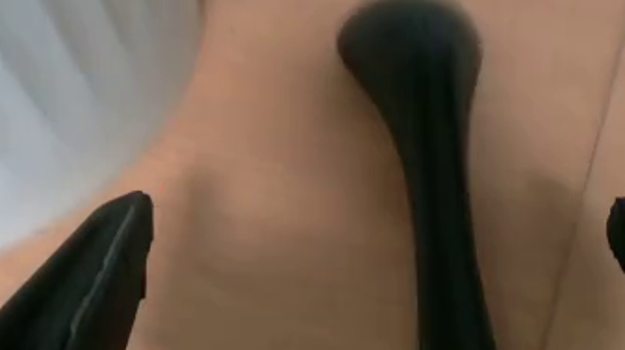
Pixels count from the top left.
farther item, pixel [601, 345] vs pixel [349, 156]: pixel [349, 156]
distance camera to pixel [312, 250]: 8 inches
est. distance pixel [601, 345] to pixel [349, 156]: 4 inches
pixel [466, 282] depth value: 7 inches
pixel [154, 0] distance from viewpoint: 8 inches
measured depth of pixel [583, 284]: 8 inches
